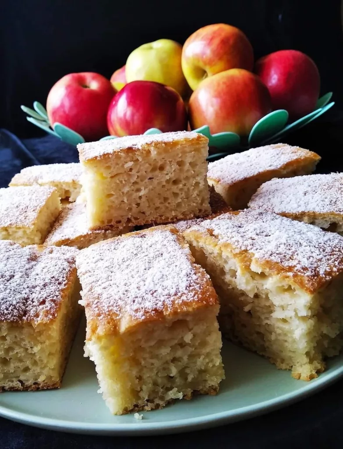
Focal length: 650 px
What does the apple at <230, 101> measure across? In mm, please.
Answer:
71
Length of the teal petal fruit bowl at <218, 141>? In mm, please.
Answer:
264
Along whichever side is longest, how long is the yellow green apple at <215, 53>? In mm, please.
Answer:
64
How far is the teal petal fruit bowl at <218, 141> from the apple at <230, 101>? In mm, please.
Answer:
38
